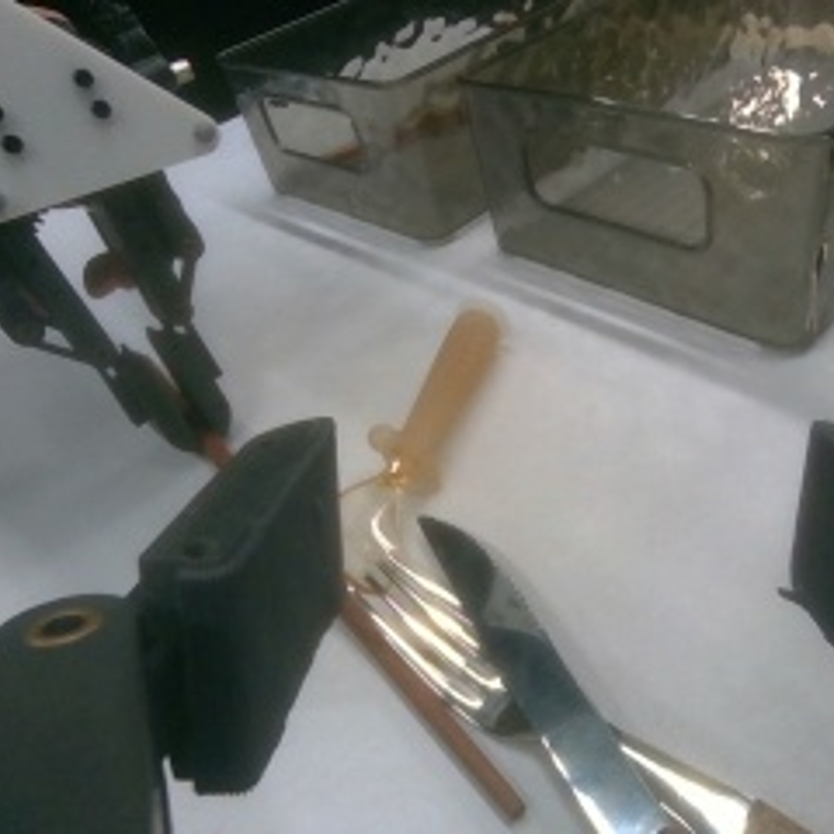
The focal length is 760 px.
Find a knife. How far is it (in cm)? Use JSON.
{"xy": [616, 797], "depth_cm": 16.3}
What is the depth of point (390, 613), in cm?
20.9
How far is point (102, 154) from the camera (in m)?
0.18
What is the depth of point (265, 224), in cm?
40.6
